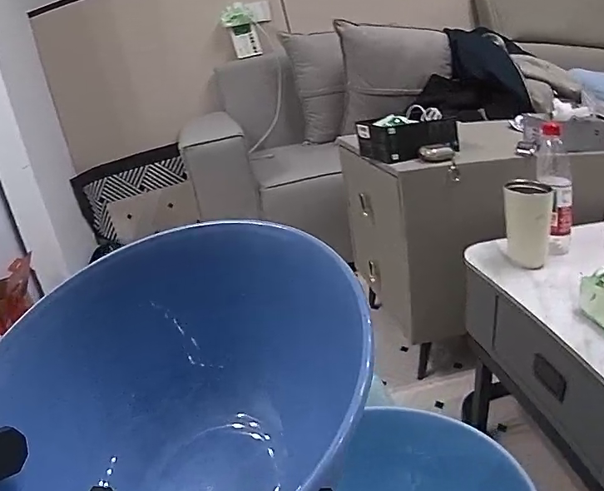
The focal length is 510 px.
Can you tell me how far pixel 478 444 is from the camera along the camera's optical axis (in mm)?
239

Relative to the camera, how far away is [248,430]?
196 mm

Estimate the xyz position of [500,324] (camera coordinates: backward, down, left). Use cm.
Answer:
(-77.5, 10.9, -32.2)

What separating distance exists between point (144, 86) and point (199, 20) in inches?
14.60

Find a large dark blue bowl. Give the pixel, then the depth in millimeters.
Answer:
[185,383], 212 millimeters

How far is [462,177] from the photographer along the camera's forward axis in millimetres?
934

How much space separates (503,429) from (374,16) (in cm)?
182.1

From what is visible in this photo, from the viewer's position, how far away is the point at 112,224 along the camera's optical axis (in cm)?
220.5

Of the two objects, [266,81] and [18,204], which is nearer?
[18,204]

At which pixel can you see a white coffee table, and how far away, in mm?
(601, 367), 541 mm

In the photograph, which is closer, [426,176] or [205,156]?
[426,176]

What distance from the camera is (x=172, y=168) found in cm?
218.2

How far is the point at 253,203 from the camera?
1522mm

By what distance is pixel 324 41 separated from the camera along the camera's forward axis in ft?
6.032

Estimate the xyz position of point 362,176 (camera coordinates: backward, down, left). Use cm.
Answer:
(-115.7, -16.1, -13.9)

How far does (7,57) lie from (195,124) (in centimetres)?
73.6

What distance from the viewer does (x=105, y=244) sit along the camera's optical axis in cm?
217.4

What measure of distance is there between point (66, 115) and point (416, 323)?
1.754 meters

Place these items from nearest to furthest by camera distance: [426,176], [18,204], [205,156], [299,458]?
[299,458] < [426,176] < [205,156] < [18,204]
